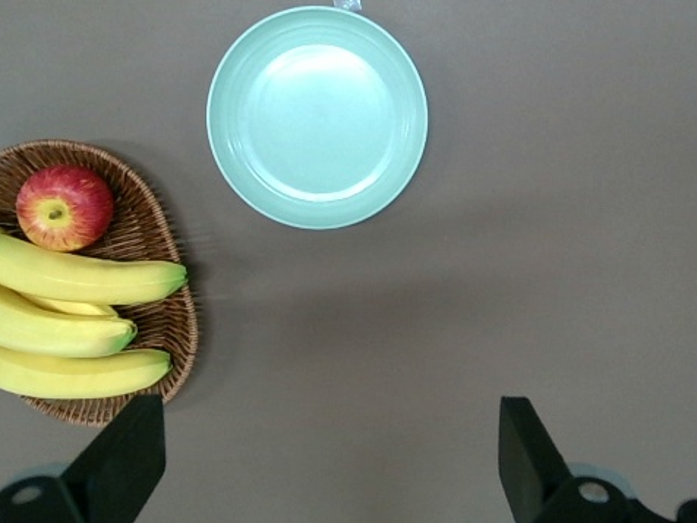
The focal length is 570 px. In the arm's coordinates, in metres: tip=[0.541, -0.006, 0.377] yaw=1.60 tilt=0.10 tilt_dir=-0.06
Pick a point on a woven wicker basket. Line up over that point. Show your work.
Woven wicker basket: pixel (138, 235)
Spot straight below the gripper: (361, 187)
Error right in the picture ≈ -0.213 m
Error up in the picture ≈ -0.042 m
Picture right, in the arm's axes = (cos(yaw), sin(yaw)) = (cos(1.60), sin(1.60)) = (-0.029, 1.000)
Picture up, in the arm's axes = (-sin(yaw), cos(yaw)) = (-1.000, -0.029)
Move = error right × picture right + error up × picture up = -0.213 × (-0.029, 1.000) + (-0.042) × (-1.000, -0.029) = (0.048, -0.212) m
Target = tip + move = (0.541, -0.006) + (0.048, -0.212) = (0.589, -0.218) m
Distance to move = √(0.048² + (-0.212)²) = 0.217 m
Lined up to begin with (within 0.02 m)? 0.217 ≥ 0.02, so no
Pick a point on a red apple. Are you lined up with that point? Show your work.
Red apple: pixel (63, 201)
Spot straight below the gripper: (361, 187)
Error right in the picture ≈ -0.250 m
Error up in the picture ≈ 0.002 m
Picture right, in the arm's axes = (cos(yaw), sin(yaw)) = (cos(1.60), sin(1.60)) = (-0.029, 1.000)
Picture up, in the arm's axes = (-sin(yaw), cos(yaw)) = (-1.000, -0.029)
Move = error right × picture right + error up × picture up = -0.250 × (-0.029, 1.000) + 0.002 × (-1.000, -0.029) = (0.005, -0.250) m
Target = tip + move = (0.541, -0.006) + (0.005, -0.250) = (0.546, -0.256) m
Distance to move = √(0.005² + (-0.250)²) = 0.250 m
Lined up (within 0.02 m)? 0.250 ≥ 0.02, so no
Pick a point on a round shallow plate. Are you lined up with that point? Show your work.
Round shallow plate: pixel (317, 100)
Spot straight below the gripper: (361, 187)
Error right in the picture ≈ -0.039 m
Error up in the picture ≈ 0.080 m
Picture right, in the arm's axes = (cos(yaw), sin(yaw)) = (cos(1.60), sin(1.60)) = (-0.029, 1.000)
Picture up, in the arm's axes = (-sin(yaw), cos(yaw)) = (-1.000, -0.029)
Move = error right × picture right + error up × picture up = -0.039 × (-0.029, 1.000) + 0.080 × (-1.000, -0.029) = (-0.079, -0.041) m
Target = tip + move = (0.541, -0.006) + (-0.079, -0.041) = (0.462, -0.047) m
Distance to move = √((-0.079)² + (-0.041)²) = 0.089 m
Lined up (within 0.02 m)? 0.089 ≥ 0.02, so no
